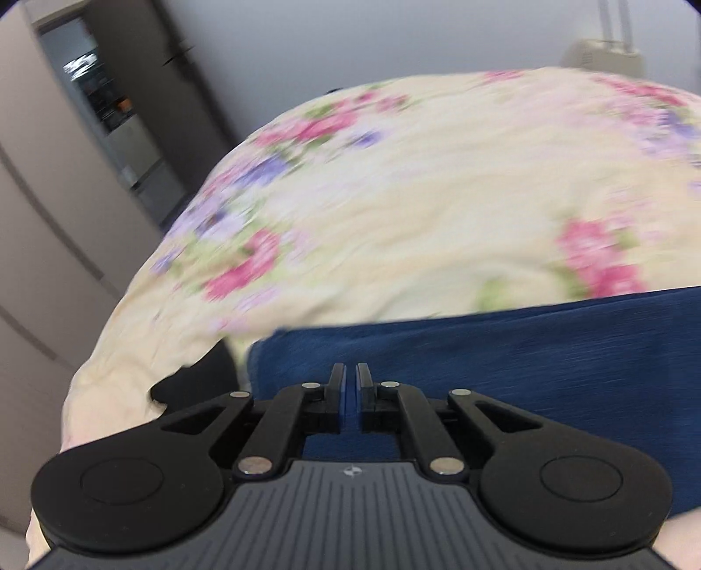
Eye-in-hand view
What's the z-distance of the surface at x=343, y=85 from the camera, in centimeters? 168.9
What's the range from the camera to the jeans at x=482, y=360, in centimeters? 23.3
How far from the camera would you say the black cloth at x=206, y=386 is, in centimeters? 30.4
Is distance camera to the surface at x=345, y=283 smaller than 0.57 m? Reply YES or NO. YES
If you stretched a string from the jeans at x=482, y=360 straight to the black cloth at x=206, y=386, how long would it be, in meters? 0.263
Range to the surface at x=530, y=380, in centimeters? 20.8
